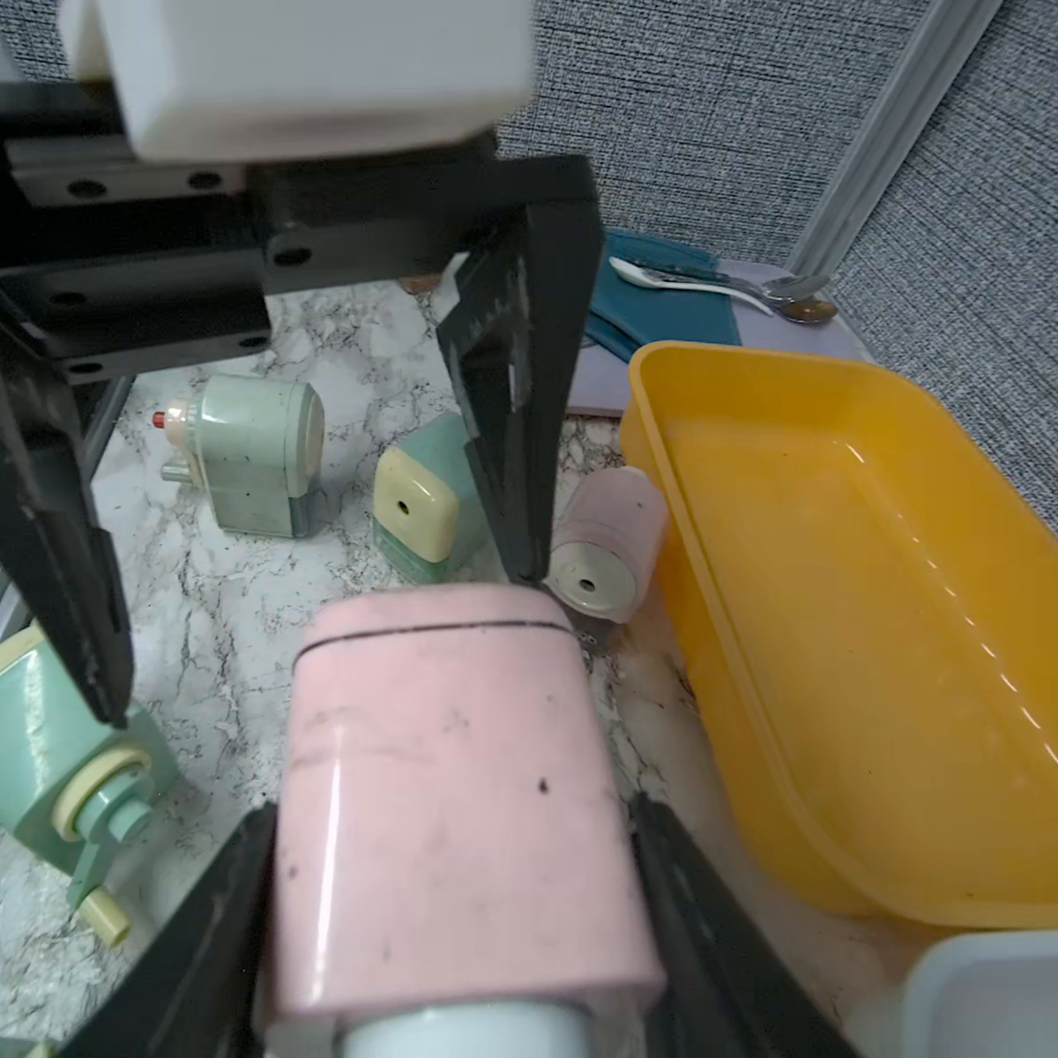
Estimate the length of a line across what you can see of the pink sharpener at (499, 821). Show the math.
True size ≈ 4.7 cm
Edge pixels: (279, 821), (625, 821)
Size in the image = 625 − 279 = 346 px
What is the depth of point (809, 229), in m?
0.755
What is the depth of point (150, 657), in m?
0.326
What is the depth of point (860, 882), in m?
0.233
